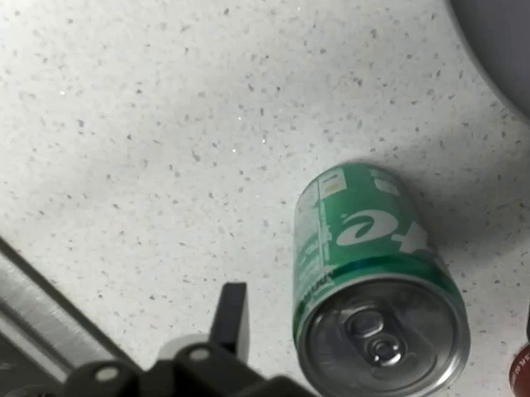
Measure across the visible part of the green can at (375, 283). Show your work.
True size ≈ 5.2 cm
Opposite edges: (292, 326), (437, 253)
Size in the image = √((437 - 292)² + (326 - 253)²) = 162 px
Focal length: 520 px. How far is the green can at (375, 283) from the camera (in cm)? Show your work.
Distance = focal length × true size / size in the image = 520 × 5.2 / 162 = 16.7 cm
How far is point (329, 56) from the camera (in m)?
0.223
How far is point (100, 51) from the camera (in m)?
0.221
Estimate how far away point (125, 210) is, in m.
0.255
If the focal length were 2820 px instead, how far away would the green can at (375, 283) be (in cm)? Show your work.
Distance = focal length × true size / size in the image = 2820 × 5.2 / 162 = 90.5 cm
